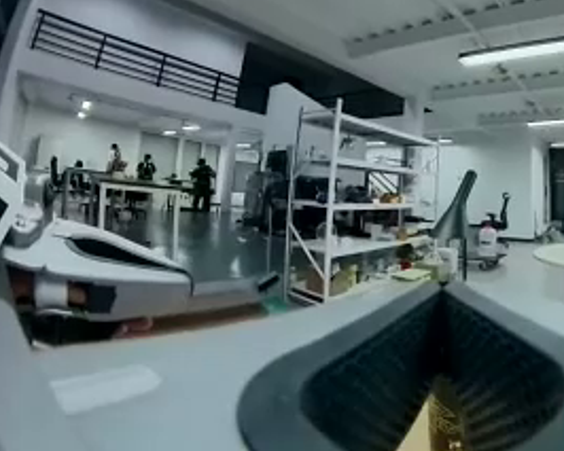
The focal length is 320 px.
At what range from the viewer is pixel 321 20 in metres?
2.863

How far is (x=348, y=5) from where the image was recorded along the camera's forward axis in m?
2.467

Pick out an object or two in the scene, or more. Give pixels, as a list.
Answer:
- bottle (446, 422)

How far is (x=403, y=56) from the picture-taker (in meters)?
3.243

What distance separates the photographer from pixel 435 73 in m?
3.547

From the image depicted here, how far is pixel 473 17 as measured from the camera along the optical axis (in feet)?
6.544

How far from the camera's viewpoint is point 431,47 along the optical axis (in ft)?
9.400

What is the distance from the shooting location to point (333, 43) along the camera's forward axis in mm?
3157

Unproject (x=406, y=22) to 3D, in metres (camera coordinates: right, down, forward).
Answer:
(1.032, -1.929, 2.512)

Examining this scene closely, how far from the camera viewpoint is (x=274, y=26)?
281.1 centimetres

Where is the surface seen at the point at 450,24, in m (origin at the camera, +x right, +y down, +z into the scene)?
(1.362, -1.786, 2.201)
